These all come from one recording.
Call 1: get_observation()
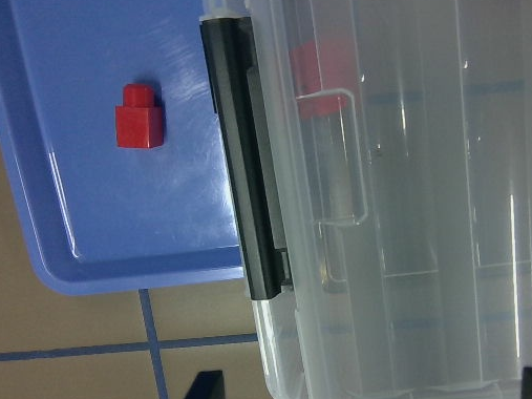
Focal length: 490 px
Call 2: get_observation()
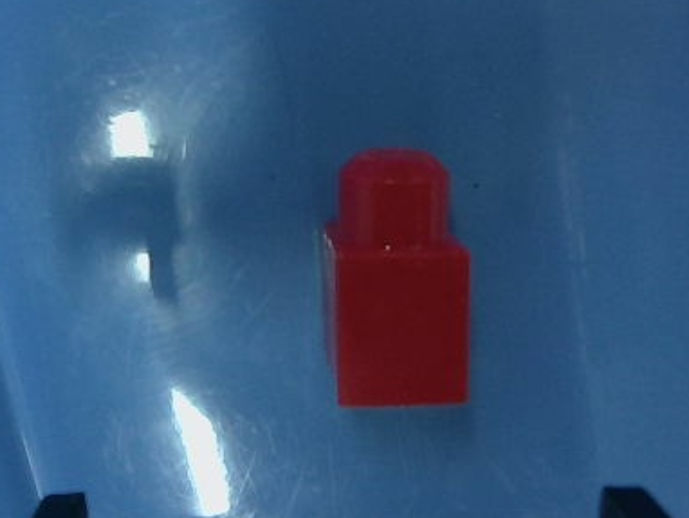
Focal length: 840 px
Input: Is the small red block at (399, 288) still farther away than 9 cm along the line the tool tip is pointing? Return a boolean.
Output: False
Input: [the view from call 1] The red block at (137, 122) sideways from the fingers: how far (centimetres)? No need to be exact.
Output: Left: 19 cm
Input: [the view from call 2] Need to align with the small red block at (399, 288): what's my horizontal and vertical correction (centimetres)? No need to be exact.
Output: Right: 2 cm, up: 4 cm
